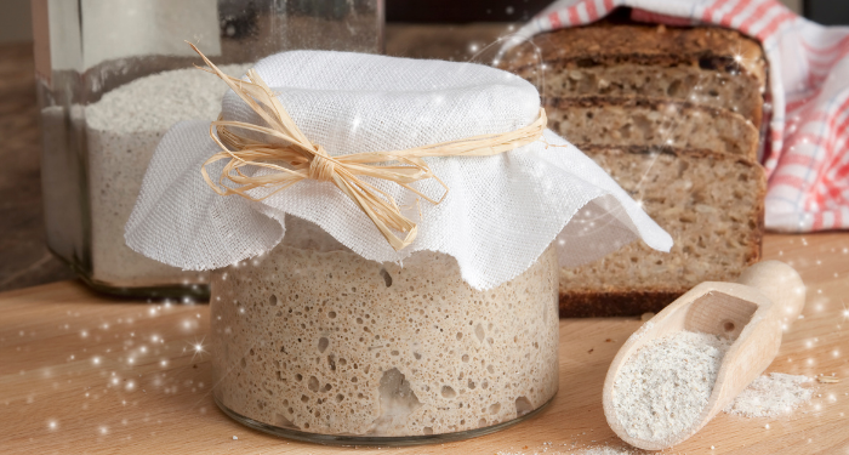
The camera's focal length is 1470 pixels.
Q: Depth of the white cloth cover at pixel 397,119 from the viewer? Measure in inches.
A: 16.6 in
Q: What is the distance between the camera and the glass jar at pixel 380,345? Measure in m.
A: 0.437 m
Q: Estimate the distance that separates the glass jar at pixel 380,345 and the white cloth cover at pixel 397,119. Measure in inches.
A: 2.7 in
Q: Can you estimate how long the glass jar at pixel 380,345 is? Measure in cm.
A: 10.5 cm
